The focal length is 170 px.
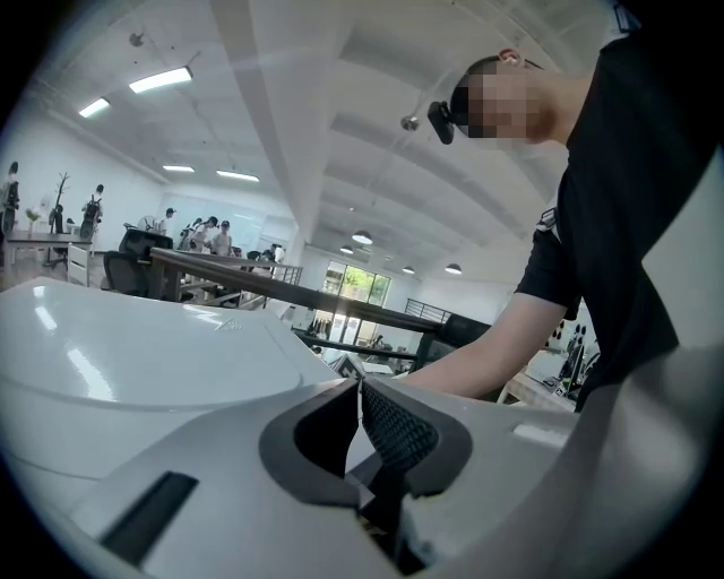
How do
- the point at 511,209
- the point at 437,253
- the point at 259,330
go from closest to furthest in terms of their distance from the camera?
the point at 259,330 → the point at 511,209 → the point at 437,253

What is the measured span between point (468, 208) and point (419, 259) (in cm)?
254.1

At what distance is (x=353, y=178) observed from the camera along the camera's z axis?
11.490 feet

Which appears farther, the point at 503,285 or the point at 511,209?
the point at 503,285

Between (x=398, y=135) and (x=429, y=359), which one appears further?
(x=398, y=135)

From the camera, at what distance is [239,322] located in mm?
230

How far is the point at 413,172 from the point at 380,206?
4.820 ft

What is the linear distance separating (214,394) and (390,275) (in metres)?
5.917

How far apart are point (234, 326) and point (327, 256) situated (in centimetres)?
553.9

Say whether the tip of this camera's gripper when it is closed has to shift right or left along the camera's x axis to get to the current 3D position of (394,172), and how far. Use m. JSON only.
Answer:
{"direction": "right", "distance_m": 0.668}

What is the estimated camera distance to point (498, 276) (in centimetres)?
427.5

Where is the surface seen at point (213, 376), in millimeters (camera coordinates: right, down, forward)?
(-126, 72, 109)

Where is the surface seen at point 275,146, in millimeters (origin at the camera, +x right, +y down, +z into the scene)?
(-843, -1425, 1272)

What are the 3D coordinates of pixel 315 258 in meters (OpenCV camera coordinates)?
(-1.537, -1.088, 5.500)

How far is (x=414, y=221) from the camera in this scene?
451.7cm

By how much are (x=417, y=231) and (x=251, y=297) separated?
4.753 meters

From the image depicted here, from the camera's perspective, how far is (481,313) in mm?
4662

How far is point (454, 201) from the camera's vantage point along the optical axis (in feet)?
11.027

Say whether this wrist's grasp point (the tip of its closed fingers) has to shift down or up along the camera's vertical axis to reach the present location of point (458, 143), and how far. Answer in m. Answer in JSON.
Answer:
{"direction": "up", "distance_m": 2.369}

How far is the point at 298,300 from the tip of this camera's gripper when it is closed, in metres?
0.706

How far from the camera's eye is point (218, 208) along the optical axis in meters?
3.856

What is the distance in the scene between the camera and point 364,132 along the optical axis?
228.3 centimetres

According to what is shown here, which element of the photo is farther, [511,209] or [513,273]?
[513,273]

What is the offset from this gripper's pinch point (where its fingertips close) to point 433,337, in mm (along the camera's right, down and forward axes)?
(392, 204, 775)

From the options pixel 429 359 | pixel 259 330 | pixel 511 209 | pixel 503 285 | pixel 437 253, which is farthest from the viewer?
pixel 437 253

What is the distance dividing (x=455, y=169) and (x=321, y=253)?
14.396ft

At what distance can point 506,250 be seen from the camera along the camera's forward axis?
4.149m
